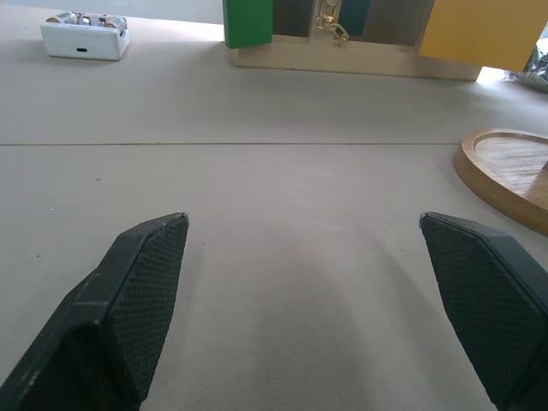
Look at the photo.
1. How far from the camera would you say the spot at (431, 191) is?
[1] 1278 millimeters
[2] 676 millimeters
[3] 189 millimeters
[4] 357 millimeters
3
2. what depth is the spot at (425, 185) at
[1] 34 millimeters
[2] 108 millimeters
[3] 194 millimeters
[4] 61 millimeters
3
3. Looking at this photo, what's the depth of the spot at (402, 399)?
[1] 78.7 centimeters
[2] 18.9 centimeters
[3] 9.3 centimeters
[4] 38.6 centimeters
3
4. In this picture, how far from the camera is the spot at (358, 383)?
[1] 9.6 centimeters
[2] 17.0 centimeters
1
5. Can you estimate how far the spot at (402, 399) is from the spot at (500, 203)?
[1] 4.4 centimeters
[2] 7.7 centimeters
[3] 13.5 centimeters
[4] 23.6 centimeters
3
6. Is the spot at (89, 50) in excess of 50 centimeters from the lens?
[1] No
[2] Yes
1
